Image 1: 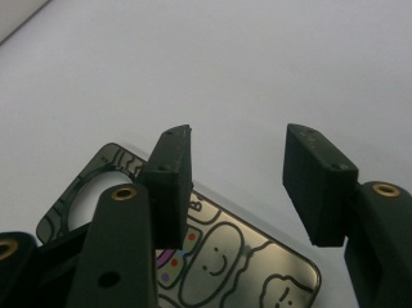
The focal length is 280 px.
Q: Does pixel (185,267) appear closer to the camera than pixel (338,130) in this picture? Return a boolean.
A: True
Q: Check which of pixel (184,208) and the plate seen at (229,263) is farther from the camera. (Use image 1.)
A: plate seen at (229,263)
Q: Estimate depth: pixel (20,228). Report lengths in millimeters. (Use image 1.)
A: 204
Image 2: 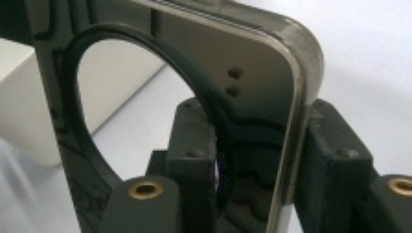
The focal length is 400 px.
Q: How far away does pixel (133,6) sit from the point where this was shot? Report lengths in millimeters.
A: 82
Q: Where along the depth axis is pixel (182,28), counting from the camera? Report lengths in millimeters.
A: 78
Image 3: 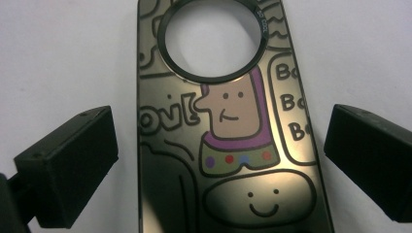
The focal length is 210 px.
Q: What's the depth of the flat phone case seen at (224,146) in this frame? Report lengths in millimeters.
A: 91
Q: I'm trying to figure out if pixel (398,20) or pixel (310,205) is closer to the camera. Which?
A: pixel (310,205)
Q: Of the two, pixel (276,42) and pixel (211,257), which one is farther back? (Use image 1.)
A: pixel (276,42)
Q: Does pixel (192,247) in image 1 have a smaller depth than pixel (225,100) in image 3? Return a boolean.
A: False
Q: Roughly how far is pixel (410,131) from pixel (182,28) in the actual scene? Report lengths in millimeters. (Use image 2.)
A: 209
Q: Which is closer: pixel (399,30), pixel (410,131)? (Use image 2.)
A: pixel (410,131)
